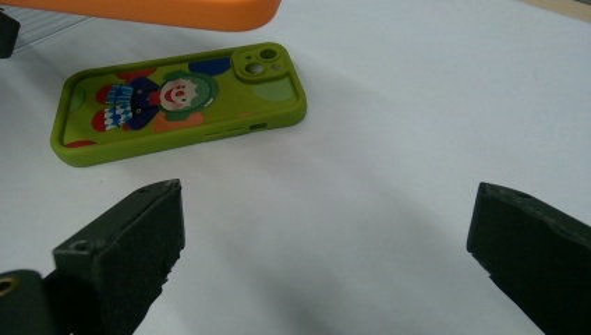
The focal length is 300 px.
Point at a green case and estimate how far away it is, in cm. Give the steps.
Position in the image: (144, 108)
Edge pixels: (55, 124), (296, 76)
Size in the image = sqrt((296 - 55)^2 + (124 - 76)^2) = 246 px
Physical size: about 14.8 cm
Depth = focal length * physical size / size in the image = 300 * 14.8 / 246 = 18.0 cm
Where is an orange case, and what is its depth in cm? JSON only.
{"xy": [226, 16], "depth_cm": 9.8}
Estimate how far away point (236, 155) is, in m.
0.18
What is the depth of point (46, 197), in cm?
16.5
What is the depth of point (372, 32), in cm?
25.4
